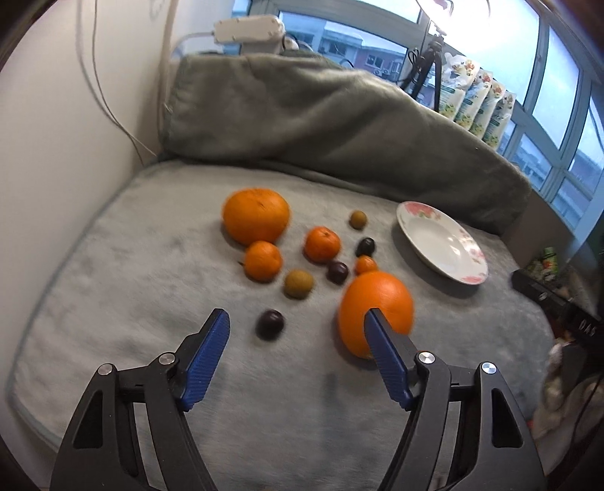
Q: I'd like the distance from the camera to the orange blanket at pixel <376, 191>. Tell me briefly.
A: I don't see the orange blanket anywhere in the frame.
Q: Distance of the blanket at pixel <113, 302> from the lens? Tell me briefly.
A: 15.5 centimeters from the camera.
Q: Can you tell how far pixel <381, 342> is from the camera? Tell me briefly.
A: That's 8.9 centimeters.
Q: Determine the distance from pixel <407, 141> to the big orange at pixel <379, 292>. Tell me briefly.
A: It comes to 29.7 centimeters.
